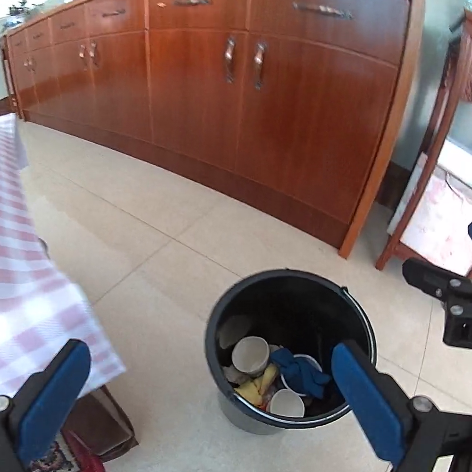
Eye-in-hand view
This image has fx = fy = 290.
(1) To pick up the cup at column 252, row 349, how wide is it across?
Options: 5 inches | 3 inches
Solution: 3 inches
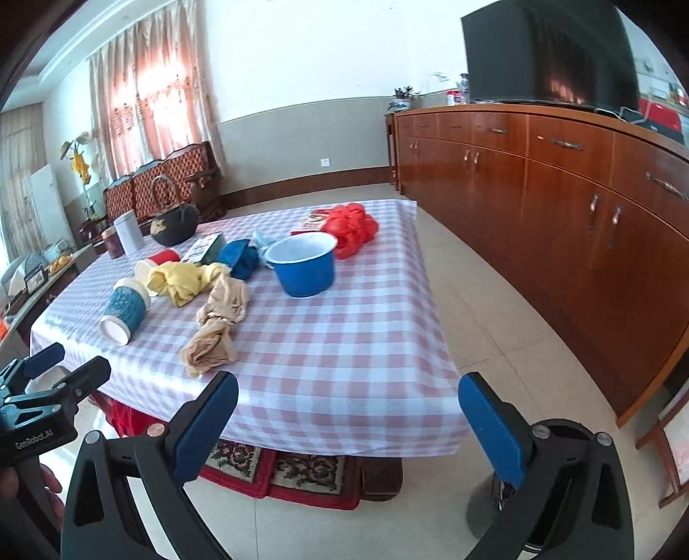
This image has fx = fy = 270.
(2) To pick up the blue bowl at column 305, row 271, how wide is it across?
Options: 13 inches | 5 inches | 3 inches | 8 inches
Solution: 3 inches
